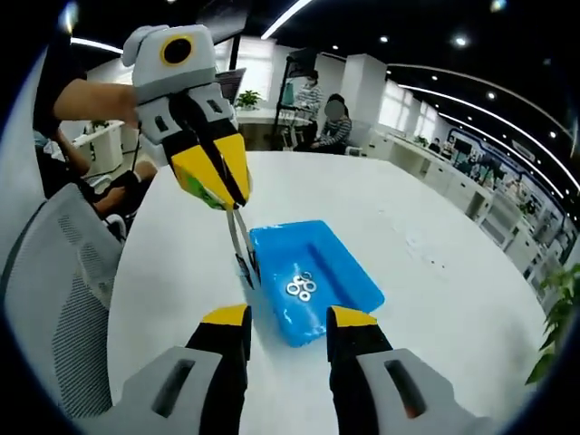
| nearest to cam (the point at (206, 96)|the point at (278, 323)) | the point at (206, 96) |
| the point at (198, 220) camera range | 13.4 inches |
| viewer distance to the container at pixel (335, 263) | 10.8 inches |
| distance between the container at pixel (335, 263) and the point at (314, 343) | 4.9 inches |
